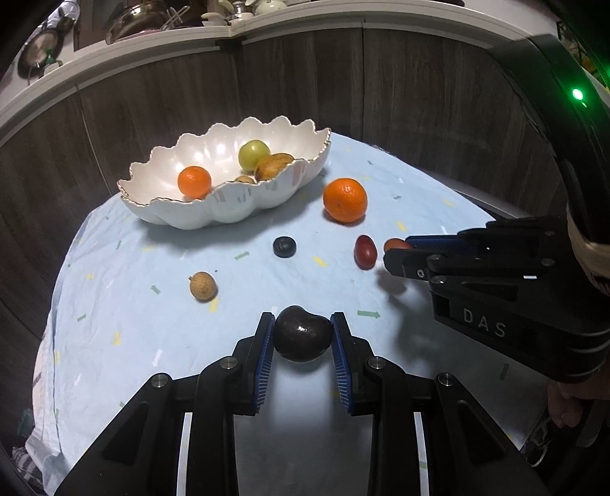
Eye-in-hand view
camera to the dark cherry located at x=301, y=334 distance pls approx. 103 mm
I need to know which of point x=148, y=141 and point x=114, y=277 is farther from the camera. point x=148, y=141
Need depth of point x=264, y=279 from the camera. approx. 189 mm
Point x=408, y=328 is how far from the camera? approx. 146 mm
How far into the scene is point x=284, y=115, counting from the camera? approx. 533 mm
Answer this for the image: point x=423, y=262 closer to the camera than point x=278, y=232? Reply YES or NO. YES
